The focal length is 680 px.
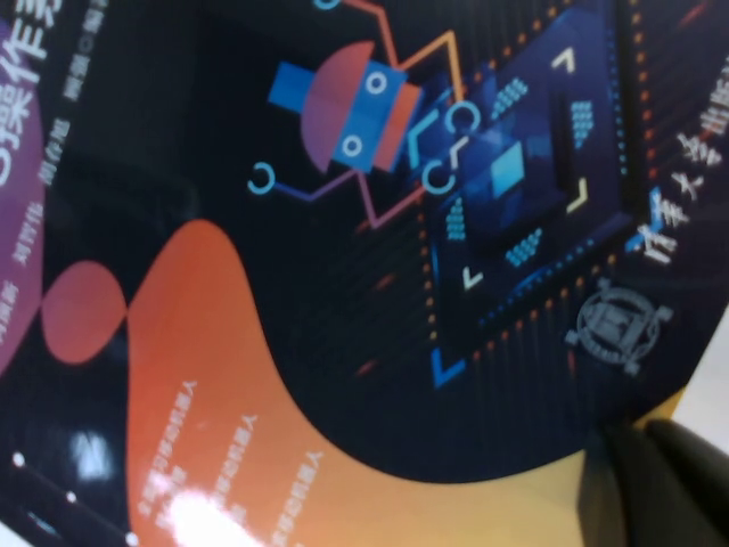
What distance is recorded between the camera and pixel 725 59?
12.1cm
